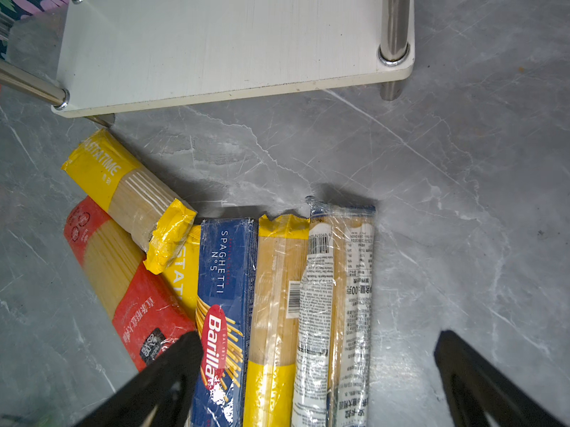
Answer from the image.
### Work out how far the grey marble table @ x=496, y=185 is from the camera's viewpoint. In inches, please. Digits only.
9.1

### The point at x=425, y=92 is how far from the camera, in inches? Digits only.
10.5

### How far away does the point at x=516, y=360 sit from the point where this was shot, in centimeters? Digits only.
21.2

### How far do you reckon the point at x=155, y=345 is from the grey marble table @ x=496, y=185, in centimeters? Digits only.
41.8

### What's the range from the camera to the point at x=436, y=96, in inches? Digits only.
10.3

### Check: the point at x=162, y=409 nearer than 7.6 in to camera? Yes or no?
yes

